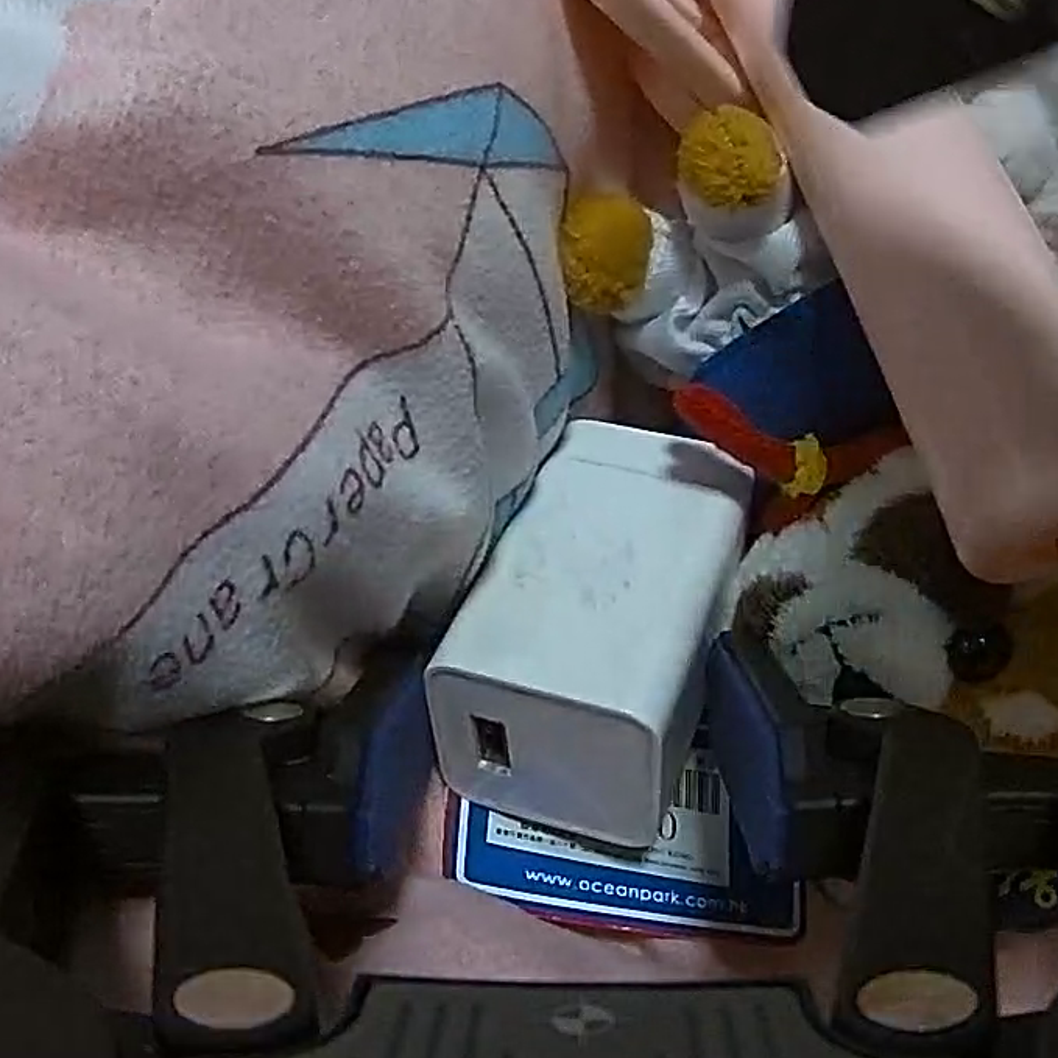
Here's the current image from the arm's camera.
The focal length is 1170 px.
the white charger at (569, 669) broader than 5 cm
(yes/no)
no

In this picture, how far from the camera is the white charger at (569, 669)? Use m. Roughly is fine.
0.14 m

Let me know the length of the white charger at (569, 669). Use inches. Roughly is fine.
2 in

